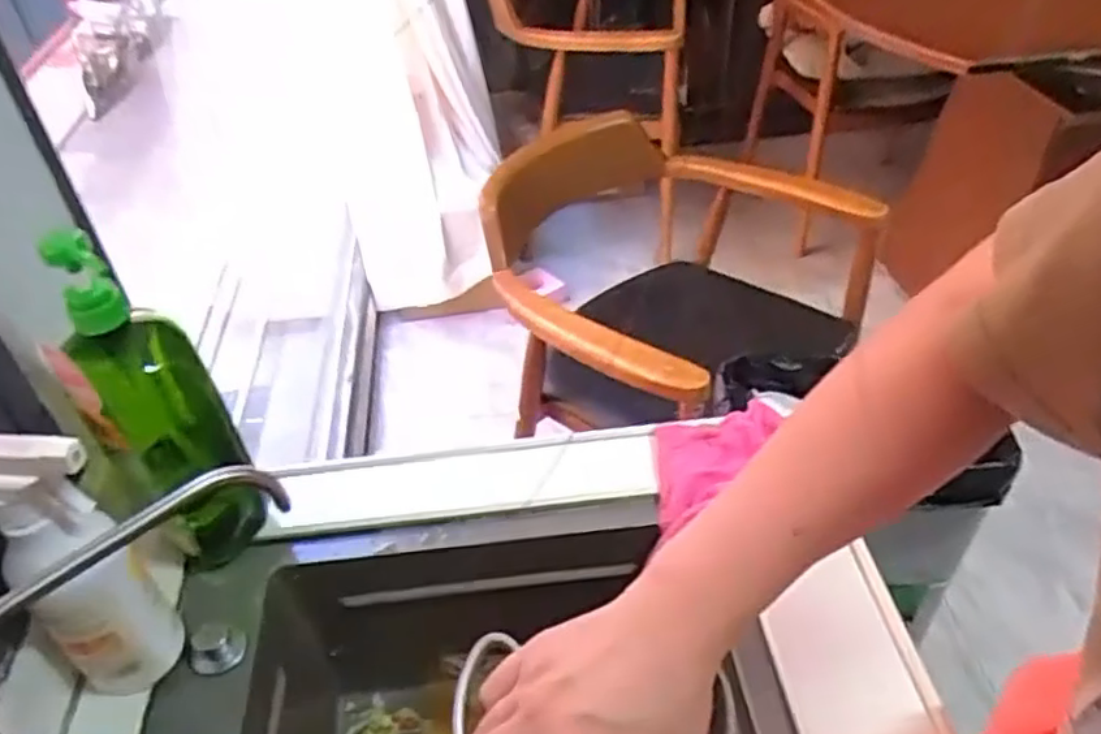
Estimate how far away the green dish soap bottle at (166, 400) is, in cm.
59.5
